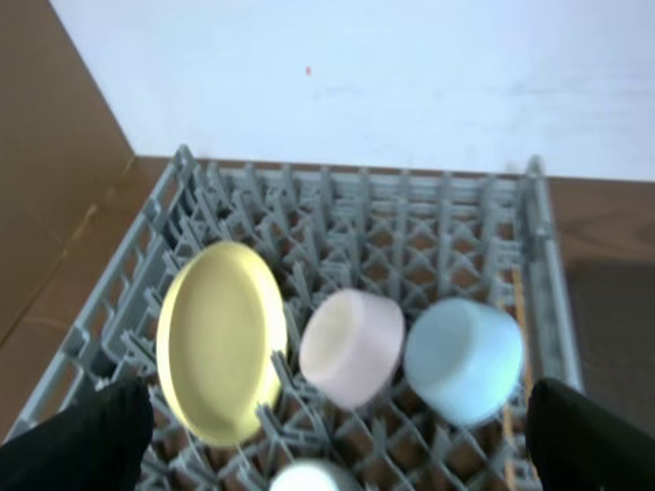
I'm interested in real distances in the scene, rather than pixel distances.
Find the distance between point 120,397 and point 442,463. -> approximately 409 millimeters
Let me check the distance from point 538,168 to point 476,262. -> approximately 136 millimeters
From where the camera sits, does point 120,397 lie nearer than point 636,392? -> yes
Given point 47,351 and point 651,405, return the one farther from the camera. -> point 47,351
Estimate how far point 651,405 lies from point 47,351 in the physical scene. -> approximately 698 millimeters
Please report the distance between the lens and point 538,168. -> approximately 535 millimeters
Is point 476,262 set back farther from the camera than point 442,463? -> yes
